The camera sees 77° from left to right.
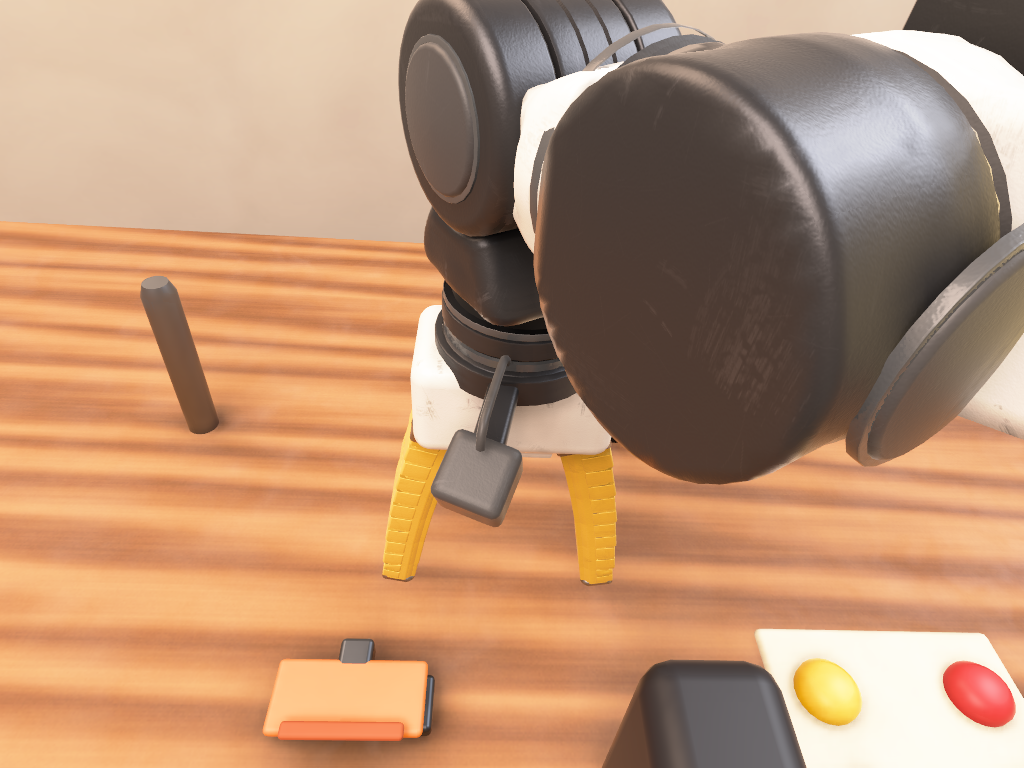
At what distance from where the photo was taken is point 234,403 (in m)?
0.517

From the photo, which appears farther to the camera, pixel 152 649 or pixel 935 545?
pixel 935 545

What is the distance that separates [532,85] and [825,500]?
422 mm

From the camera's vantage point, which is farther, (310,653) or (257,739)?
(310,653)

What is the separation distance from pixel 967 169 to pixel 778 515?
403 mm

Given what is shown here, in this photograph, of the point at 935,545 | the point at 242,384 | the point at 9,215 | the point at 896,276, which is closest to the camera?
the point at 896,276

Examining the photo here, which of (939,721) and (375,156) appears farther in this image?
(375,156)

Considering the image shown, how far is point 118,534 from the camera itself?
41.9 cm

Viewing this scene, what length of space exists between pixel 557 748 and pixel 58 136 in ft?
4.100

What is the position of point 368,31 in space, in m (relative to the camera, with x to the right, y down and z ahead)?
(-0.221, -0.543, 0.993)

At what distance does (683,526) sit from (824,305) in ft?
1.261

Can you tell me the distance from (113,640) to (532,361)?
308mm

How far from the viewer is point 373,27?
990 millimetres

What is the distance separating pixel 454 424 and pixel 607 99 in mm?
169

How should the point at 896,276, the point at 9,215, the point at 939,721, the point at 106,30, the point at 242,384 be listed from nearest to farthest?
the point at 896,276, the point at 939,721, the point at 242,384, the point at 106,30, the point at 9,215

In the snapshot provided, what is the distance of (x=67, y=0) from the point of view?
37.77 inches

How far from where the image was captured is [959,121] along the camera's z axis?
10.8cm

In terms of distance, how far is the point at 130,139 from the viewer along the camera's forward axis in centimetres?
109.5

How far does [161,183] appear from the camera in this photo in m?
1.147

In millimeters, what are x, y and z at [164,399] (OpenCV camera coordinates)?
(-278, 12, 515)

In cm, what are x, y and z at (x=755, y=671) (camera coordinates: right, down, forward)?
(9.0, 10.6, 23.7)

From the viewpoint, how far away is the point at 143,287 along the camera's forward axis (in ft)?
1.342

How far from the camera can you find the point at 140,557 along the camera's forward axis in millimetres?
408
